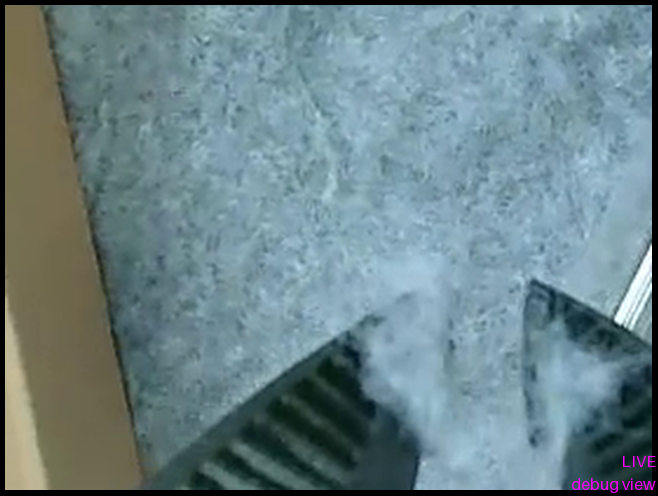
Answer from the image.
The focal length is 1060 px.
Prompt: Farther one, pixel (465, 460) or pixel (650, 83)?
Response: pixel (465, 460)

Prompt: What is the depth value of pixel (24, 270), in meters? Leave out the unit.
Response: 0.240

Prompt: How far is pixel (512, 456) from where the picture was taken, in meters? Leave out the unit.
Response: 0.254

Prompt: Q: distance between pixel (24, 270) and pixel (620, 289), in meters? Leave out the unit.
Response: 0.130

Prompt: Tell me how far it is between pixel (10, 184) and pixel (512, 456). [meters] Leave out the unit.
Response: 0.129

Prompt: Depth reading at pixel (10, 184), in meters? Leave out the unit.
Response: 0.239

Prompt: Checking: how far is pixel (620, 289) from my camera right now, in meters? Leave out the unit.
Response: 0.237

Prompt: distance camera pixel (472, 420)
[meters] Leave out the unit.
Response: 0.255

